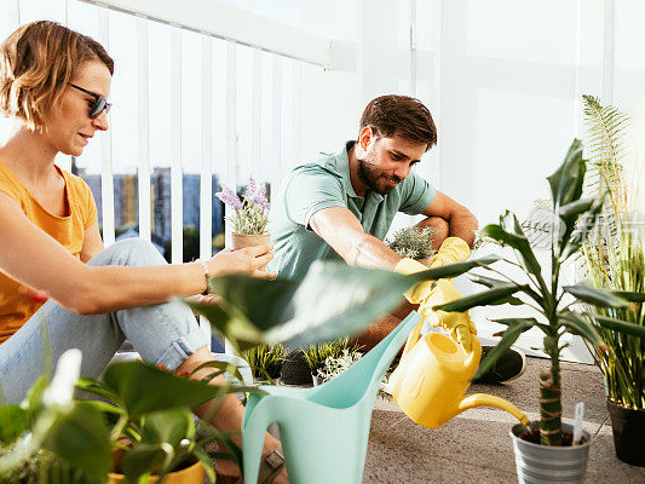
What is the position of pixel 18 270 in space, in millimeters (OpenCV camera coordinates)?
(-547, 51, 1197)

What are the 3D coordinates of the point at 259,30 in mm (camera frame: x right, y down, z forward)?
(-251, -843, 2644)

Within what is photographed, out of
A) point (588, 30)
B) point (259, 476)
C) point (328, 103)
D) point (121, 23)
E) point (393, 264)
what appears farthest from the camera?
point (328, 103)

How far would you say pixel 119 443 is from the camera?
1.11 meters

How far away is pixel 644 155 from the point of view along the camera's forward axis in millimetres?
1475

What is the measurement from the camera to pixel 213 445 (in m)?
1.55

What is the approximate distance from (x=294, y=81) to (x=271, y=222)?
1.06m

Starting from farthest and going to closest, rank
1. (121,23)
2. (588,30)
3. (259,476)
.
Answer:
1. (588,30)
2. (121,23)
3. (259,476)

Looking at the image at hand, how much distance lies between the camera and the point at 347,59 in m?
3.19

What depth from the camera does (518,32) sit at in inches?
112

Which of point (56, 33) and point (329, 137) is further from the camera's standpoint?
point (329, 137)

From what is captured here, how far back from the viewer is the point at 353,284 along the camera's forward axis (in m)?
0.62

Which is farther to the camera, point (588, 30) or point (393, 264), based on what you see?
point (588, 30)

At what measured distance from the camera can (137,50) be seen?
2.20 metres

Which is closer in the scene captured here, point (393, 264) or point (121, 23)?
point (393, 264)

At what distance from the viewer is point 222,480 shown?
1393mm

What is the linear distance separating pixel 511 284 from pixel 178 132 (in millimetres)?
1563

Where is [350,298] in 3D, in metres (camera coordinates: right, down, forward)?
(0.03, 0.05, 0.61)

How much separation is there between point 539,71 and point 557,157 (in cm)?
37

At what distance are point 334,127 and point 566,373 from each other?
1521 mm

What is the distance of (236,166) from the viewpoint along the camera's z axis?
109 inches

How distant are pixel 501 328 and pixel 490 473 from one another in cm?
131

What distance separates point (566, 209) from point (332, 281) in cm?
64
